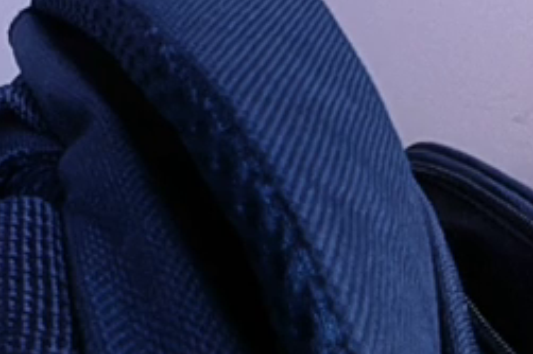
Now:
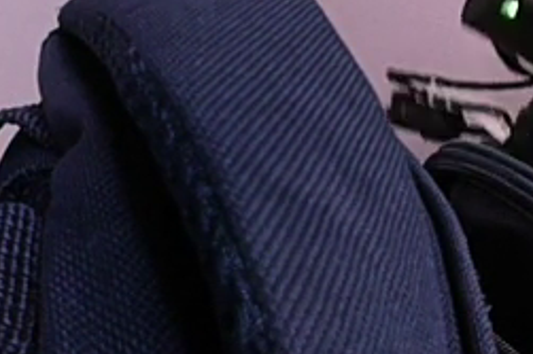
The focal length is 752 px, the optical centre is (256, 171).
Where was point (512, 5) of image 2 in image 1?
moved
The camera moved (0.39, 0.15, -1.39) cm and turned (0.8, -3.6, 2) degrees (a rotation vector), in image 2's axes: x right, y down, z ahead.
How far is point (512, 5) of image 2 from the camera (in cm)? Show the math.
Same point in image 1: it moved, so can't triangulate
Depth by eye ≈ 41.2 cm
